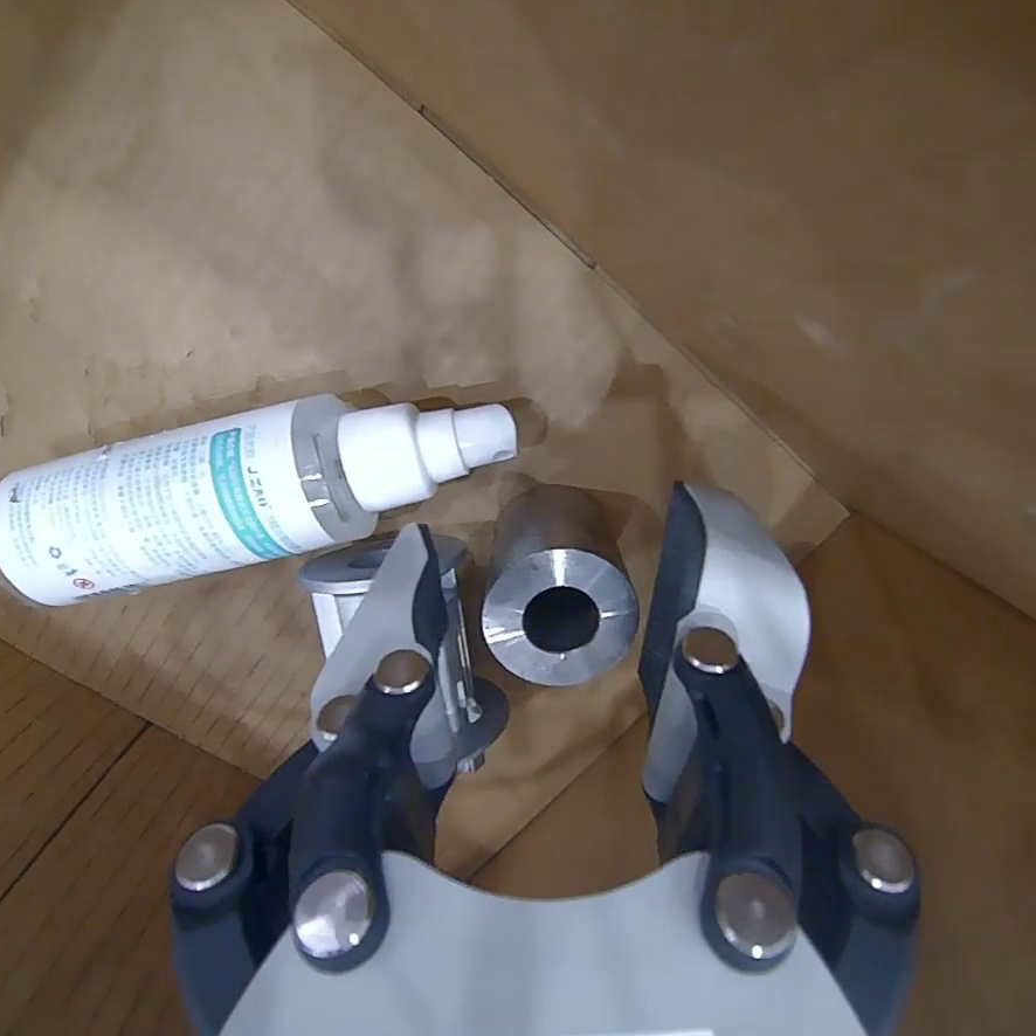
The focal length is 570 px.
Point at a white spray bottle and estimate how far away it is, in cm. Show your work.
Location: (214, 506)
Edges: (231, 416), (264, 563)
Span in the image = sqrt((264 - 231)**2 + (563 - 416)**2) = 151 px
Actual span ~ 3.9 cm
Depth = focal length * actual span / span in the image = 570 * 3.9 / 151 = 14.7 cm
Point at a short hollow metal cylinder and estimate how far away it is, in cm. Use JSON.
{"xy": [559, 602], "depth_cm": 15.2}
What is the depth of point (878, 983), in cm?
6.1
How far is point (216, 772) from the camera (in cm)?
21.2
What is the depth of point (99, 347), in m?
0.159
